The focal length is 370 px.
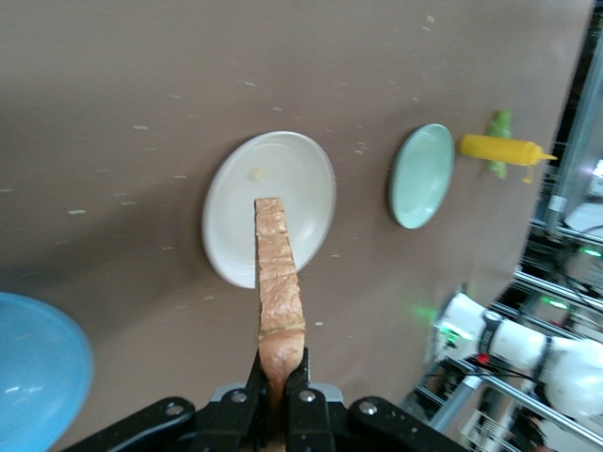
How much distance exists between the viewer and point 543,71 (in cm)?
105.2

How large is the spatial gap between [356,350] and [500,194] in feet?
2.369

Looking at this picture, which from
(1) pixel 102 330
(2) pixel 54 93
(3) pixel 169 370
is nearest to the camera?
(2) pixel 54 93

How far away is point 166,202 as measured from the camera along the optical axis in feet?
1.229

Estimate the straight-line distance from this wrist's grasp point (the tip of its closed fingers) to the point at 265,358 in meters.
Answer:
0.035

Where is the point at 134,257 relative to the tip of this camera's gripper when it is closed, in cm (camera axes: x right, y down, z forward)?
(-16.2, -3.4, 20.4)

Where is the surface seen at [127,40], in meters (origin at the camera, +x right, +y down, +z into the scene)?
(-0.149, -0.160, 0.305)

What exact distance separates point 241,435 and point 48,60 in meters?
0.311

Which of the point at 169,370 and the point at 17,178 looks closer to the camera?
the point at 17,178

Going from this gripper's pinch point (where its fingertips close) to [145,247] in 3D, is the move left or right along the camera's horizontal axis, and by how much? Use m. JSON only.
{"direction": "left", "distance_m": 0.153}

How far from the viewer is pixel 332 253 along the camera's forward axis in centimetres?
60.2

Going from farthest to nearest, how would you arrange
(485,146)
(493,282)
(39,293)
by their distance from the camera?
(493,282), (485,146), (39,293)

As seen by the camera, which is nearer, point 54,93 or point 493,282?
point 54,93

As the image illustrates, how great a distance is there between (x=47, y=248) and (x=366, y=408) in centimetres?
31.6

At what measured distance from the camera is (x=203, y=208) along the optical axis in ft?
1.335

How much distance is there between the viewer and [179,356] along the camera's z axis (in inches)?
17.68

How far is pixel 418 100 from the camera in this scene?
640mm

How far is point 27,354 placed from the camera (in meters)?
0.319

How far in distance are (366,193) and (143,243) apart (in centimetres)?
37.4

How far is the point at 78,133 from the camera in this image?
0.301 metres

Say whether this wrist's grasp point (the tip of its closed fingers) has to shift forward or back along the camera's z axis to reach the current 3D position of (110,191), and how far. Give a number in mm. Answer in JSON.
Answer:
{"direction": "forward", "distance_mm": 169}

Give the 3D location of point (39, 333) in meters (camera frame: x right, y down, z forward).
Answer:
(-0.234, 0.091, 0.318)

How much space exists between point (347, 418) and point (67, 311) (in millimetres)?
327

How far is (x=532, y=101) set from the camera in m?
1.076

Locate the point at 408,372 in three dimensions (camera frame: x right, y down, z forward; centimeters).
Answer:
(29.9, 41.0, 104.7)

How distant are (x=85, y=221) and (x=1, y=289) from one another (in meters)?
0.081

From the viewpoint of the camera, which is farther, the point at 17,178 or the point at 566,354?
the point at 566,354
